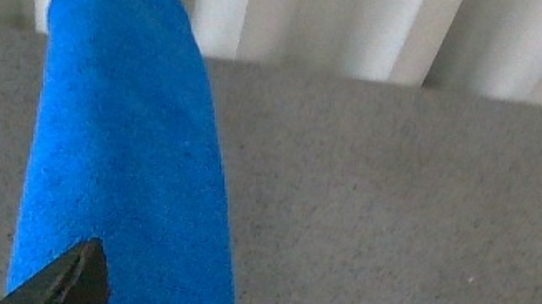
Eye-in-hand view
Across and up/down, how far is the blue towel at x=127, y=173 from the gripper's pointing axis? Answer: The gripper should go 3.6 inches to the left and 3.9 inches down.
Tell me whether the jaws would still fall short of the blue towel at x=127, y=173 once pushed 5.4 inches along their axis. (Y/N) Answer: Y
